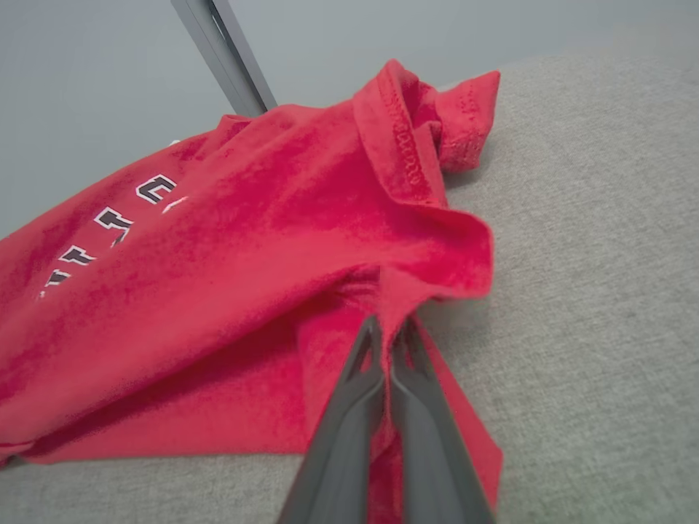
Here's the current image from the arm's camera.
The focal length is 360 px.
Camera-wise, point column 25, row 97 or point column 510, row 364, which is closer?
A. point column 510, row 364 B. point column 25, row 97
A
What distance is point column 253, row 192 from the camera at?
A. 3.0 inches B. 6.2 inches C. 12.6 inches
B
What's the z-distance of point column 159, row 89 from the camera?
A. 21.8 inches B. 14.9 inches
A
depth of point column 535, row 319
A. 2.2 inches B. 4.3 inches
B
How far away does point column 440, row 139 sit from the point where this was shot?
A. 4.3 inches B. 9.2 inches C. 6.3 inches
C
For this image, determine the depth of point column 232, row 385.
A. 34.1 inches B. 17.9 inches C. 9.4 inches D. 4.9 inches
D
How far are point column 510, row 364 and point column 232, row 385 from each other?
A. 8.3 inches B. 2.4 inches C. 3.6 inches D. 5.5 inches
C
